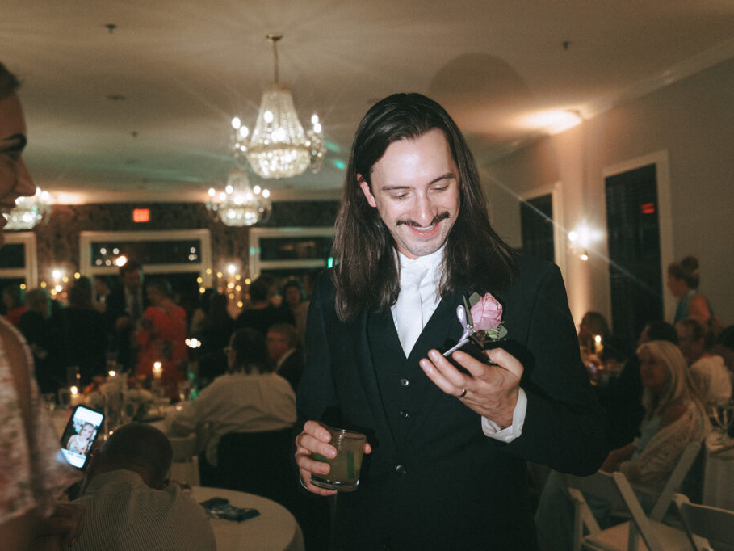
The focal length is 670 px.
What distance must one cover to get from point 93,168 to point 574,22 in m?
8.81

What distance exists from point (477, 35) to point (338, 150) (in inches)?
208

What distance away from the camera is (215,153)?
10419 mm

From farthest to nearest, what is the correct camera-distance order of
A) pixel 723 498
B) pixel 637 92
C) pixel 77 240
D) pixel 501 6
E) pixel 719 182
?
pixel 77 240, pixel 637 92, pixel 719 182, pixel 501 6, pixel 723 498

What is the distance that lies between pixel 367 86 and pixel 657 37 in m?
2.86

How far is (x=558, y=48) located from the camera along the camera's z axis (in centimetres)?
589

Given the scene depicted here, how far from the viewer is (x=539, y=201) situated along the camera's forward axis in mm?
10159

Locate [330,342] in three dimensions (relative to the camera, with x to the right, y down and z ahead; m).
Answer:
(-0.08, 0.14, 1.41)

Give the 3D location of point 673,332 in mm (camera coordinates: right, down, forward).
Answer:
(2130, 395, 4612)

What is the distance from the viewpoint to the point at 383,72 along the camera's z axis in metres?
6.63

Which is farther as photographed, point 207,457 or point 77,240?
point 77,240

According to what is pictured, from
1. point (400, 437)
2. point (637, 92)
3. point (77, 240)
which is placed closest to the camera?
point (400, 437)

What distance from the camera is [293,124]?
16.9ft

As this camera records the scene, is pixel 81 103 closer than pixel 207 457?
No

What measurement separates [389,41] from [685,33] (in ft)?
8.21

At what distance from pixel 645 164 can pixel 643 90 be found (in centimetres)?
79

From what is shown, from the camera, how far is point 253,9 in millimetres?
4899

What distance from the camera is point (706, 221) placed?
6348 millimetres

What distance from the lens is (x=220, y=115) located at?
8.16 meters

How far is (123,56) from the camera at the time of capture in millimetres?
5963

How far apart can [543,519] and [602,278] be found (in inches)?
218

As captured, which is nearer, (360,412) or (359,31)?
(360,412)

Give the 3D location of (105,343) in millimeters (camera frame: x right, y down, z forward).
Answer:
(-2302, 601, 5987)
